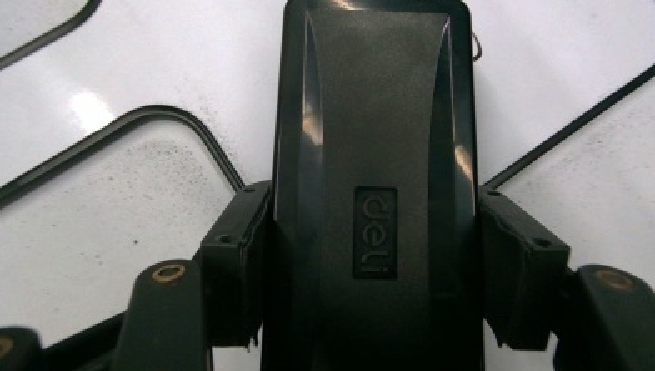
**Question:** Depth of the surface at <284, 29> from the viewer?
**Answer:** 8.3cm.

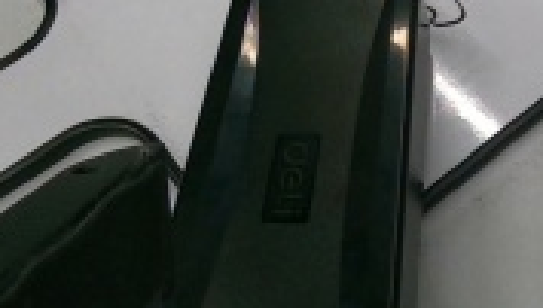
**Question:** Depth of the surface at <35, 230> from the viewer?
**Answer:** 7.4cm.

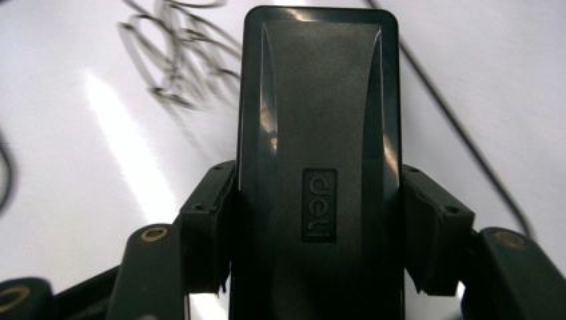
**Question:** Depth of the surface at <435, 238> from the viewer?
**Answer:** 6.1cm.

